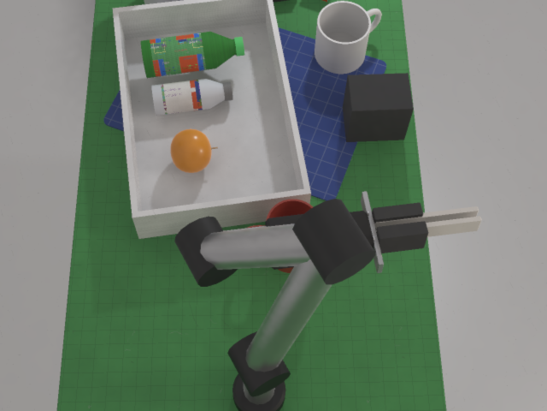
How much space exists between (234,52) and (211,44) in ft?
0.142

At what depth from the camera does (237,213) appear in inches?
48.72

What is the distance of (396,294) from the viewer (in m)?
1.228

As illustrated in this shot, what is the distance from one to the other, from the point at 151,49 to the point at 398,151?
16.70 inches

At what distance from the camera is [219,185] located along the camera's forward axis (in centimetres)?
130.1

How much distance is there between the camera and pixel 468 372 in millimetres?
2004

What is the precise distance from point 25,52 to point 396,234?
174.6 centimetres

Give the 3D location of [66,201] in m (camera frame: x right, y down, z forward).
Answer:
(-0.542, -0.010, 2.190)

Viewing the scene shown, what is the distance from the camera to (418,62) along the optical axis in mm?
2402

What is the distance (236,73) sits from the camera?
1.394m

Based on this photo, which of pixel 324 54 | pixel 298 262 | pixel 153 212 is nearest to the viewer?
pixel 298 262

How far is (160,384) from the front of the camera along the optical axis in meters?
1.166

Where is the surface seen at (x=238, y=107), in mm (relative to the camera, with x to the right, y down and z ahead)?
(-57, -160, 1364)

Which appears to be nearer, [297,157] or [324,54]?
[297,157]

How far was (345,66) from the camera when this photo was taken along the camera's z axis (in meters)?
1.378

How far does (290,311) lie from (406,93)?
0.530 m

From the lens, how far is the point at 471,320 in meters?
2.062

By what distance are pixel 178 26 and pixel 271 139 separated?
0.859 feet

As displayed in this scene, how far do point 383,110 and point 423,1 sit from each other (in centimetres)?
135.8

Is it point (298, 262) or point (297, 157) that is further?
point (297, 157)

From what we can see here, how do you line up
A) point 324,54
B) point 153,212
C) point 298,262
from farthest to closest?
1. point 324,54
2. point 153,212
3. point 298,262

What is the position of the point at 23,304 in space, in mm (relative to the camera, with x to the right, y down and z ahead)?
(-616, 243, 2065)
